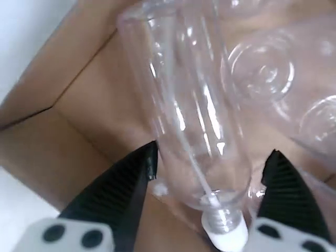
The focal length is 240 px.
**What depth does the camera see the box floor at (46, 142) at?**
Depth: 122 millimetres.

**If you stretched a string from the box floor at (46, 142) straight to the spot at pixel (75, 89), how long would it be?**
Looks like 38 millimetres.

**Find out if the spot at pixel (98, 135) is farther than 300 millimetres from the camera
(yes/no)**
no

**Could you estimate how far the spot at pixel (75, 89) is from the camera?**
Its depth is about 144 millimetres.

